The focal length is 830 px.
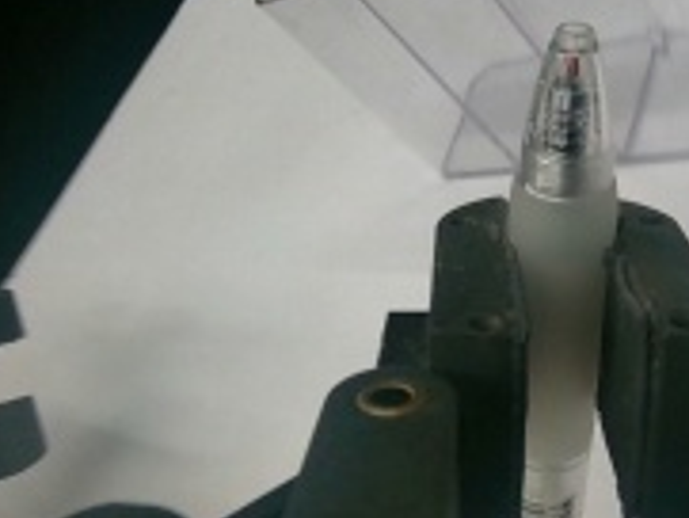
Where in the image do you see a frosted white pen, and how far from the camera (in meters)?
(561,146), 0.086 meters

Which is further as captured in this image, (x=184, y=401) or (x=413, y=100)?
(x=184, y=401)

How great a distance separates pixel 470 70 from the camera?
248 mm

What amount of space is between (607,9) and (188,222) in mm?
289

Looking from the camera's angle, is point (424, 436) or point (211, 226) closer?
point (424, 436)

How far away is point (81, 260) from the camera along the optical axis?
50.9 centimetres

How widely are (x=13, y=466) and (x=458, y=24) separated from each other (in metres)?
0.200

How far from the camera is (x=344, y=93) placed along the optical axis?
41.2cm

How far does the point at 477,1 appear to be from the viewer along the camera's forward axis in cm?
21.8

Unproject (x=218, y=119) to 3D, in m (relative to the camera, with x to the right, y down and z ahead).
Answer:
(-0.070, -0.080, 0.490)

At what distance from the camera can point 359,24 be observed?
0.817ft

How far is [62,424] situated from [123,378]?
0.041 m

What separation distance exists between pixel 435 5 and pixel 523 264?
0.502ft

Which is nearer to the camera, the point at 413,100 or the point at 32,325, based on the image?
the point at 413,100

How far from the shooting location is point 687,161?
245 mm

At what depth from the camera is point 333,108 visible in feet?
1.350

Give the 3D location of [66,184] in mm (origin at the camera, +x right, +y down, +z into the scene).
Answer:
(-201, -56, 650)

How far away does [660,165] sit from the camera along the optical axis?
9.93 inches
